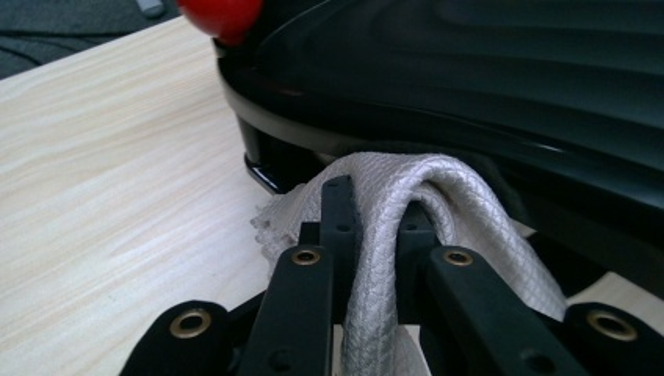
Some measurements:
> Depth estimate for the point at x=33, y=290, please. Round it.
Approximately 21 centimetres
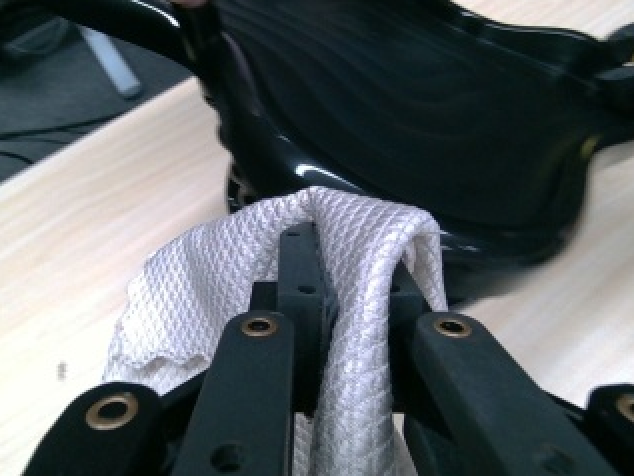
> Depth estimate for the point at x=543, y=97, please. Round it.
Approximately 28 centimetres
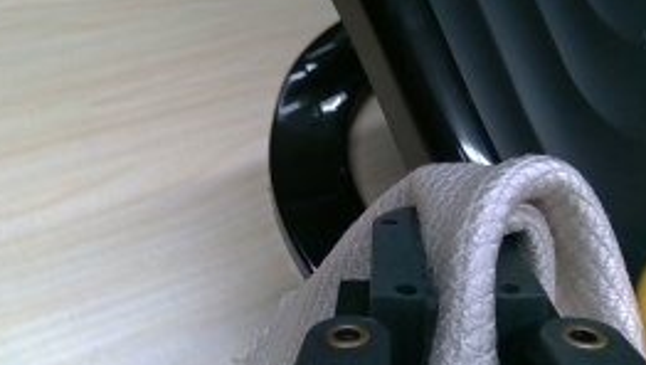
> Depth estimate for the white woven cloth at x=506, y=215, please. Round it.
Approximately 9 centimetres
